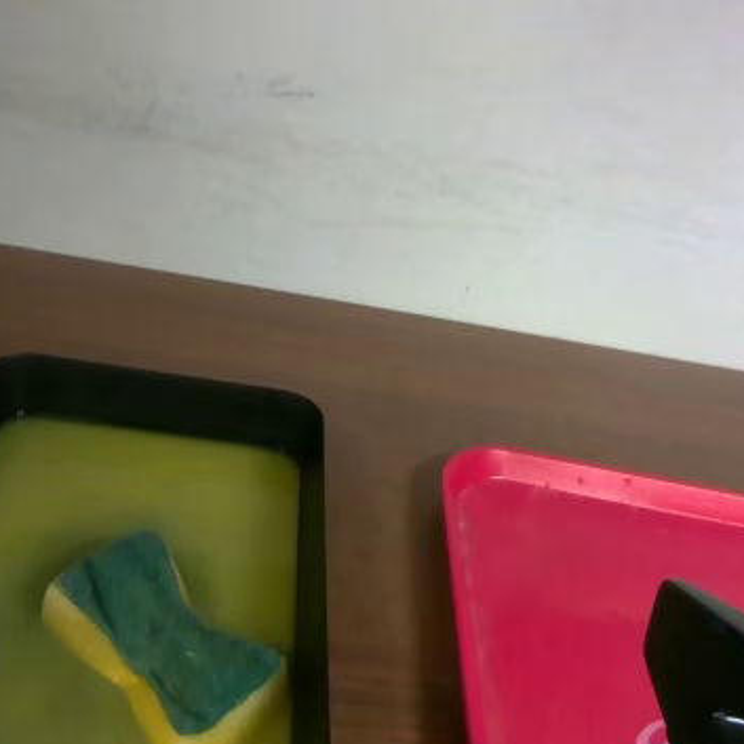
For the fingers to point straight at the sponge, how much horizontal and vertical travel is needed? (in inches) left 1.6 inches, then down 5.2 inches
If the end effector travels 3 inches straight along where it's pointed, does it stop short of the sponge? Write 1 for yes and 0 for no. 1
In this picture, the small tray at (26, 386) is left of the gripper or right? left
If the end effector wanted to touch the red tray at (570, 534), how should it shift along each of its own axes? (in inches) right 5.7 inches, then down 7.0 inches, then forward 9.5 inches
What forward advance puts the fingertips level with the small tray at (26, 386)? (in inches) about 10.7 inches
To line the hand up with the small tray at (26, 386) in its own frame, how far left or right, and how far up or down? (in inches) left 6.4 inches, then down 3.9 inches
